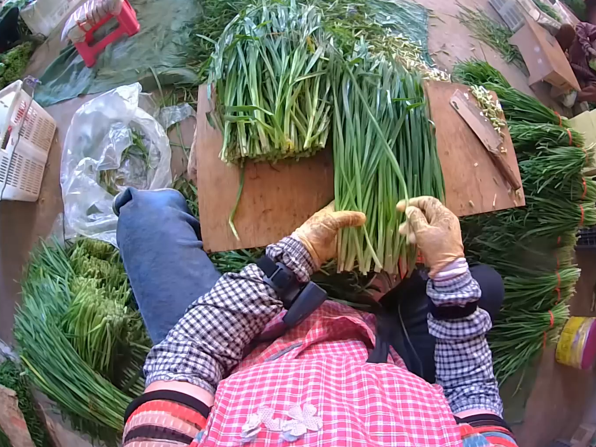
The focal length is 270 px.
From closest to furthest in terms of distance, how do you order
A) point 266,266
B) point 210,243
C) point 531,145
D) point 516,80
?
point 266,266
point 210,243
point 531,145
point 516,80

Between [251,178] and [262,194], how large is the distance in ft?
0.12

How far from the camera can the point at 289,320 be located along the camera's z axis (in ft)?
1.17

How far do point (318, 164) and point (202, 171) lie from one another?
210 millimetres

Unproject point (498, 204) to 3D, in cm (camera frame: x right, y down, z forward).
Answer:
(47.8, -4.6, 51.1)

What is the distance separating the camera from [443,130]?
0.52 m

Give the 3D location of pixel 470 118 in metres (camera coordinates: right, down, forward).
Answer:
(0.418, -0.262, 0.522)

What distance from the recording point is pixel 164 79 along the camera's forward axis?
848 millimetres

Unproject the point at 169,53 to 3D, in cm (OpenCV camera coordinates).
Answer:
(-57.9, -72.7, 89.3)

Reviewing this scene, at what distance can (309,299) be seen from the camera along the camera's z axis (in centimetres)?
35.9

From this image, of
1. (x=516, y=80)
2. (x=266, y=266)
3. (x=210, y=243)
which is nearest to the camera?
(x=266, y=266)

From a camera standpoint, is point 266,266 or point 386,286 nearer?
point 266,266

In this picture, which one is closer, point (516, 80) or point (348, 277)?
point (348, 277)

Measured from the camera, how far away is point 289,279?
0.36 m

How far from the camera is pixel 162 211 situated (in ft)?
1.18

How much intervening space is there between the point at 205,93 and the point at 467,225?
963 millimetres

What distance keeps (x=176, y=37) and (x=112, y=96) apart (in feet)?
1.55

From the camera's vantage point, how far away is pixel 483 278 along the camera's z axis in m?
0.39

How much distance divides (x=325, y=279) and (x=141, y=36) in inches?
54.21

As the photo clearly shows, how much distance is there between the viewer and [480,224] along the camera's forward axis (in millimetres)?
836

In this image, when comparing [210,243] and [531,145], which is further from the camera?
[531,145]

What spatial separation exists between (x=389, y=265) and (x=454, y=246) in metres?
0.14

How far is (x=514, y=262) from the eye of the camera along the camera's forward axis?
2.283 ft
